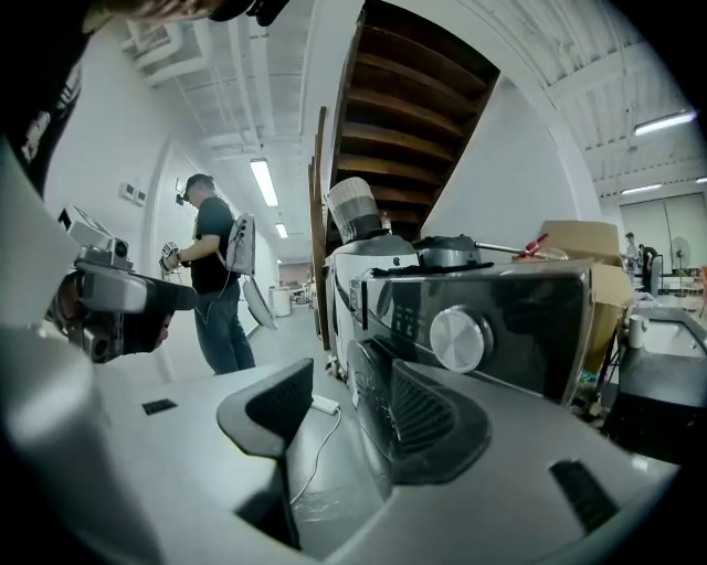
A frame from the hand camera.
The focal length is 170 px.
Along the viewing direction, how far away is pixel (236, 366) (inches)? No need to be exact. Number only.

36

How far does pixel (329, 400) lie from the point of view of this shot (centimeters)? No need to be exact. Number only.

102

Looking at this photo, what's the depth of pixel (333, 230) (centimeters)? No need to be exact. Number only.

183

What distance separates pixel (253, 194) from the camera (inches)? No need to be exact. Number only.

98

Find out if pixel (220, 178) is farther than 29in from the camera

yes

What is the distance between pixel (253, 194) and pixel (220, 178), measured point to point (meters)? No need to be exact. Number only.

0.83

